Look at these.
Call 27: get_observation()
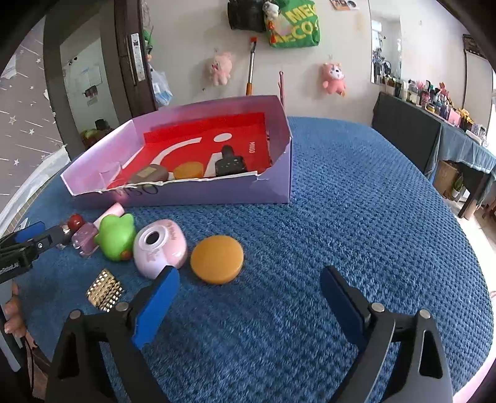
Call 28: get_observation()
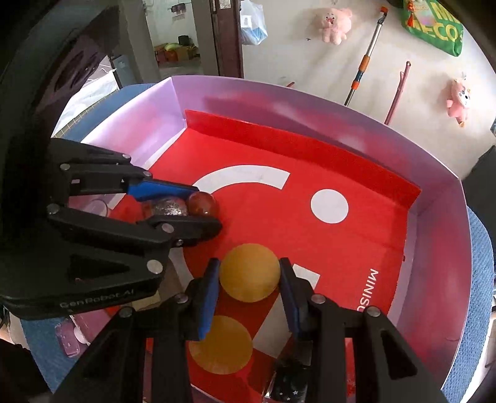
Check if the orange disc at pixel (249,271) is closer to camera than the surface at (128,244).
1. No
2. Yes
1
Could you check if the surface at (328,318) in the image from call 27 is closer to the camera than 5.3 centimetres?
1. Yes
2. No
2
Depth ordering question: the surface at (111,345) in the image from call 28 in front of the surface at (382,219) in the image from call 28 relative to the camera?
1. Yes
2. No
1
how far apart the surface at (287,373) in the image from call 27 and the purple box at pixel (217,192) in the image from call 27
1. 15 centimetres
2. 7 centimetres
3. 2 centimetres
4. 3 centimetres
1
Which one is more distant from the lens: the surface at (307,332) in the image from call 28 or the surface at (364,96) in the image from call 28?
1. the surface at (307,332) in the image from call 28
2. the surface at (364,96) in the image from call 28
2
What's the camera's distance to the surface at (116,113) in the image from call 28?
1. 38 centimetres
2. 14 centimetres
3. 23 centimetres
2
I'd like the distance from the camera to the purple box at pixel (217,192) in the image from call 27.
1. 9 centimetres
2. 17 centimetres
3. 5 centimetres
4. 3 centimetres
2
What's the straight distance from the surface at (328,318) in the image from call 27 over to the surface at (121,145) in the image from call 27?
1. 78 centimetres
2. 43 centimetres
2
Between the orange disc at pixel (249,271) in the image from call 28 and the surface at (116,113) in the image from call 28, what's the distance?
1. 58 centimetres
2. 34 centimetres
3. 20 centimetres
3
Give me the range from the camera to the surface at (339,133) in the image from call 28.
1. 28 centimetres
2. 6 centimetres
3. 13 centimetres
3
